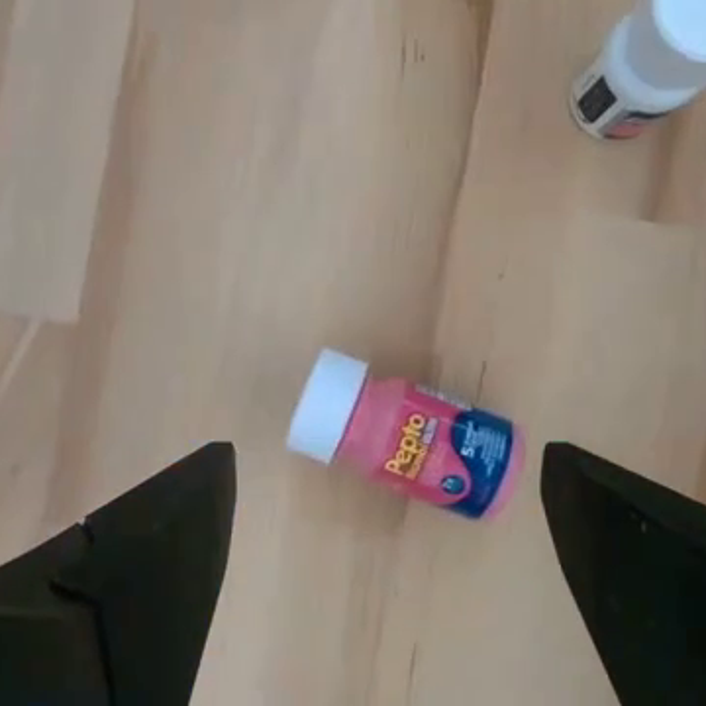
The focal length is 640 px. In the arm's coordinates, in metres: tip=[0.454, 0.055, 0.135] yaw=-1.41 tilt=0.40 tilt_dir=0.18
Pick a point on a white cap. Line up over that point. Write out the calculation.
White cap: at (338, 373)
Spot straight below the gripper: (372, 425)
Offset right in the image ≈ -0.011 m
Offset up in the image ≈ 0.017 m
Image right, in the arm's axes = (cos(yaw), sin(yaw)) = (cos(-1.41), sin(-1.41)) = (0.160, -0.987)
Image up, in the arm's axes = (-sin(yaw), cos(yaw)) = (0.987, 0.160)
Move = offset right × image right + offset up × image up = -0.011 × (0.160, -0.987) + 0.017 × (0.987, 0.160) = (0.015, 0.014) m
Target = tip + move = (0.454, 0.055) + (0.015, 0.014) = (0.469, 0.069) m
Length of the move = √(0.015² + 0.014²) = 0.021 m
Already lined up (within 0.02 m)? 0.021 ≥ 0.02, so no
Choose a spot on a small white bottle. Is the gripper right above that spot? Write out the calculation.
Small white bottle: at (679, 40)
Spot straight below the gripper: (372, 425)
Offset right in the image ≈ 0.085 m
Offset up in the image ≈ 0.112 m
Image right, in the arm's axes = (cos(yaw), sin(yaw)) = (cos(-1.41), sin(-1.41)) = (0.160, -0.987)
Image up, in the arm's axes = (-sin(yaw), cos(yaw)) = (0.987, 0.160)
Move = offset right × image right + offset up × image up = 0.085 × (0.160, -0.987) + 0.112 × (0.987, 0.160) = (0.124, -0.066) m
Target = tip + move = (0.454, 0.055) + (0.124, -0.066) = (0.578, -0.011) m
Length of the move = √(0.124² + (-0.066)²) = 0.140 m
Lined up (within 0.02 m)? 0.140 ≥ 0.02, so no
